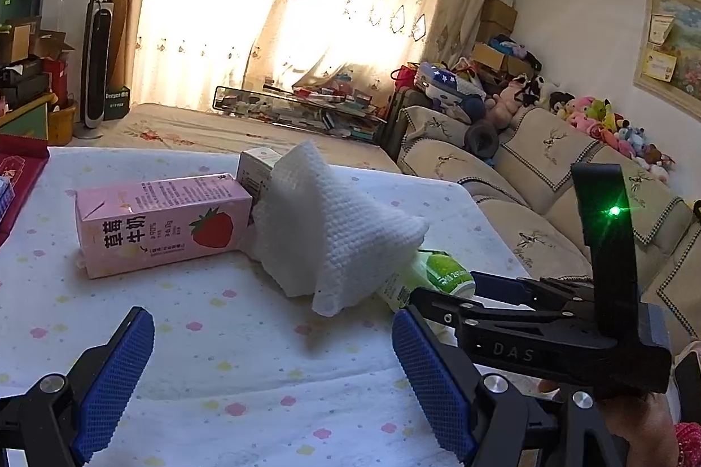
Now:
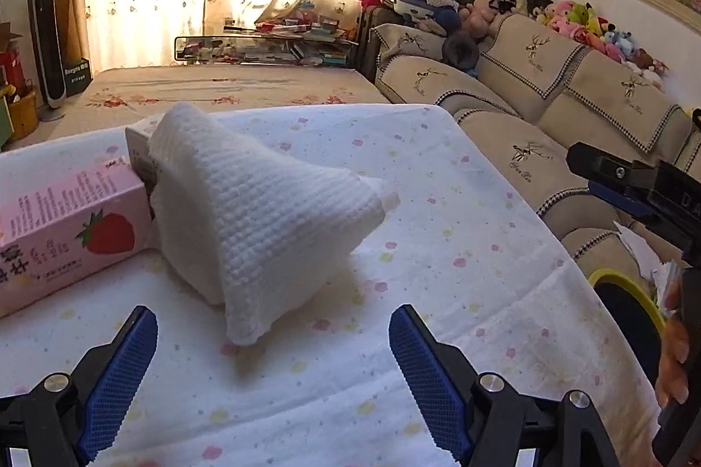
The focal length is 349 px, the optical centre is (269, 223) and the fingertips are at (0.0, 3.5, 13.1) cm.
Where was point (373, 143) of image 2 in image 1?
[407, 206]
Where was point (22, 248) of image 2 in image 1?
[146, 220]
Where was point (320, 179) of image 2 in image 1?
[388, 212]
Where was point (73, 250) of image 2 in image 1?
[182, 234]
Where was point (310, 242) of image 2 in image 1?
[380, 251]
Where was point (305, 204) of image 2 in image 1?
[381, 224]
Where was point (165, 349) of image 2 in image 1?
[252, 322]
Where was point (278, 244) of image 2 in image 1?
[363, 246]
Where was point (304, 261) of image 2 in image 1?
[372, 265]
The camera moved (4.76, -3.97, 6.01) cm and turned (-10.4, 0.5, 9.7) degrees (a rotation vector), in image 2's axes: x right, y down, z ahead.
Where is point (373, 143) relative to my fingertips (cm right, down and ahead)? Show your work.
In image 1: (407, 206)
Lens distortion: small
Without the rotation = (407, 206) rotated by (10.4, -0.5, -9.7) degrees = (397, 118)
Parallax in y = 118 - 143 = -25 px
Pixels from centre = 118 - 223 = -105 px
Depth = (focal length * move down - pixels from centre * move ahead) / parallax = (349 * (-3.97) - (-105) * 6.01) / (-25) = (-1385.53 - (-631.05)) / (-25) = -754.48 / (-25) = 30.2 cm
Right of the camera ~ 9.4 cm
Down from the camera ~ -7.4 cm
From the fingertips = (right, down, depth) - fingertips = (9.4, -7.4, 30.2) - (0.0, 3.5, 13.1) = (9.4, -10.9, 17.1) cm
If I closed now, would that point be between the fingertips? no
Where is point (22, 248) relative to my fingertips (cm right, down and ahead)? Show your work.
In image 1: (146, 220)
Lens distortion: too large to triangulate
Depth by eye ~ 15.0 cm
Right of the camera ~ -13.1 cm
Down from the camera ~ 1.3 cm
From the fingertips = (right, down, depth) - fingertips = (-13.1, 1.3, 15.0) - (0.0, 3.5, 13.1) = (-13.1, -2.2, 1.9) cm
If I closed now, would that point be between the fingertips? no
